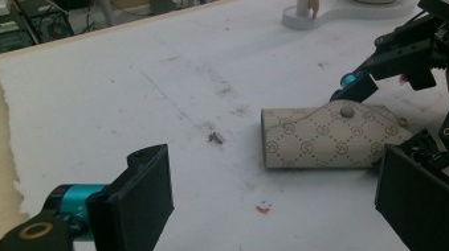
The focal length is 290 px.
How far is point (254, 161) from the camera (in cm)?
22.3
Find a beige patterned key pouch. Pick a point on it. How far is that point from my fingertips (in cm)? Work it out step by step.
Where the fingertips would meet: pixel (273, 177), depth ≈ 11.4 cm
Beige patterned key pouch: pixel (331, 135), depth ≈ 20.3 cm
Forward = object depth − fingertip depth = 20.3 − 11.4 = 8.9 cm
Right of the fingertips ≈ 4.9 cm
Down from the fingertips ≈ -2.4 cm
Straight-line distance = √(forward² + right² + down²) = √(8.9² + 4.9² + (-2.4)²) = 10.4 cm
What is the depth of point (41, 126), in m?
0.256
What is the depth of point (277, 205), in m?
0.195
